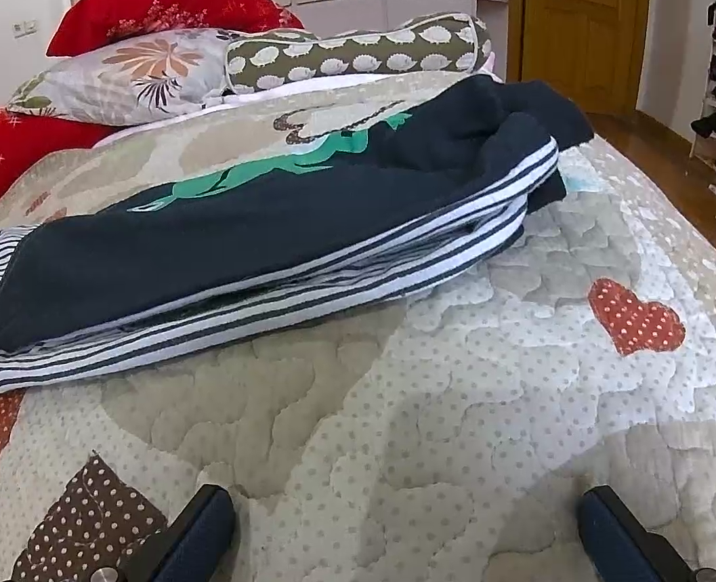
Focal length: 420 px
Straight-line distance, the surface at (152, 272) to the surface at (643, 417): 19.7cm.
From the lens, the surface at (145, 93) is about 56.6cm away.
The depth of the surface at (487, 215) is 15.4cm.
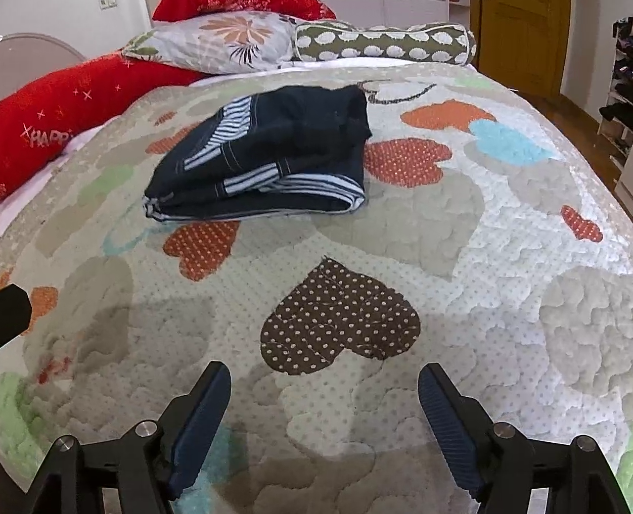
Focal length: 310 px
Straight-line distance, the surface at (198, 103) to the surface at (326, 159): 38.2cm.
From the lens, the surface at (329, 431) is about 11.2cm away.
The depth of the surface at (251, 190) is 21.5cm.
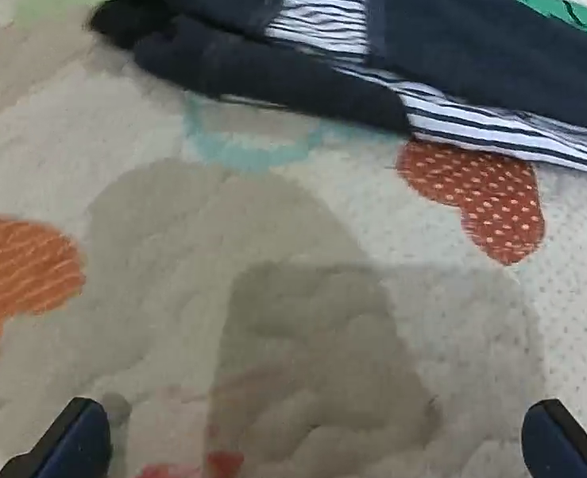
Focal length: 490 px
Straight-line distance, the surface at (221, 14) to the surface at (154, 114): 5.4cm.
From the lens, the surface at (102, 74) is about 21.3cm away.
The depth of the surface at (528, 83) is 20.0cm.
